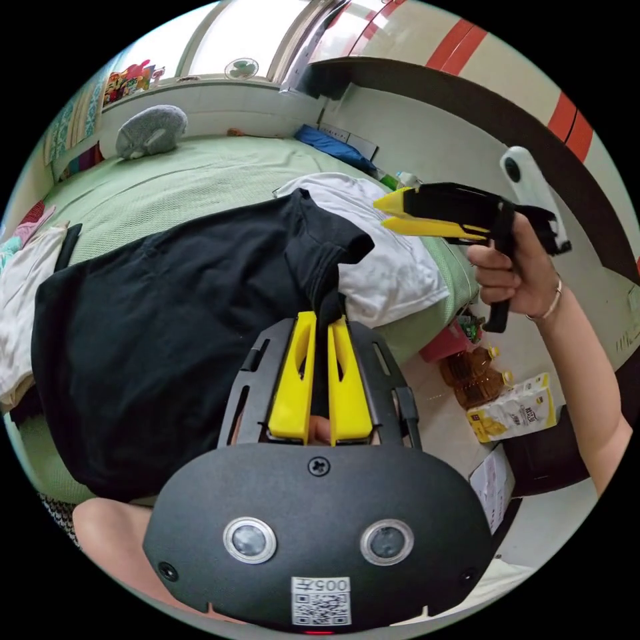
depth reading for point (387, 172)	1162 mm
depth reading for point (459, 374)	1145 mm
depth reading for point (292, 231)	348 mm
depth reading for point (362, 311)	336 mm
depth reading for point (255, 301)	284 mm
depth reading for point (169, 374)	201 mm
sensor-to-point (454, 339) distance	979 mm
